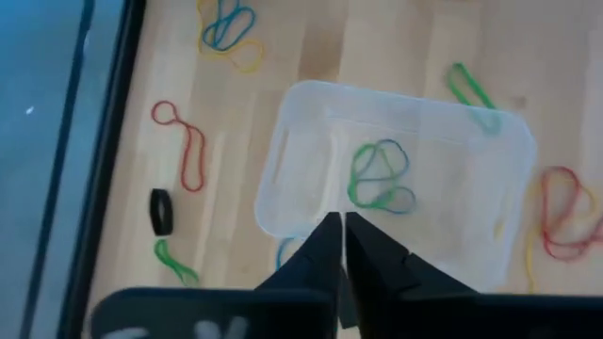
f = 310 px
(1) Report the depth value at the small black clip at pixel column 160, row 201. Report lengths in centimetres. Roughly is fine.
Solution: 37 cm
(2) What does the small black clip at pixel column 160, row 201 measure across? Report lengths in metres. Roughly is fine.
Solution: 0.03 m
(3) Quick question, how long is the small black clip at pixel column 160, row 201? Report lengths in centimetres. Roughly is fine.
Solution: 6 cm
